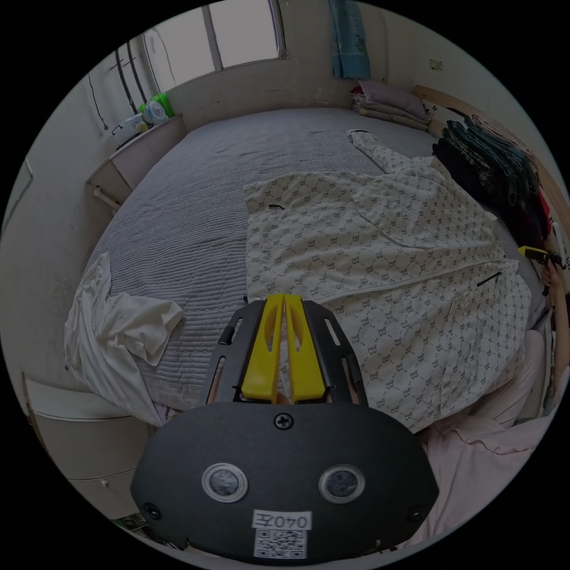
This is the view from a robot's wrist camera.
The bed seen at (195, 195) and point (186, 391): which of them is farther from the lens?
I think the bed seen at (195, 195).

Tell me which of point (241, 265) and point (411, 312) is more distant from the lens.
Point (241, 265), it's more distant.

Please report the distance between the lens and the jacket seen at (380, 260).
Depth: 26.3 cm.

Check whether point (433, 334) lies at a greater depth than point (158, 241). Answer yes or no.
No

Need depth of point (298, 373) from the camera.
It's about 6.9 cm away.

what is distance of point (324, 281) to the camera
Roughly 26.6 cm.

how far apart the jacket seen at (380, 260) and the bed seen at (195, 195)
54.4 cm or so.

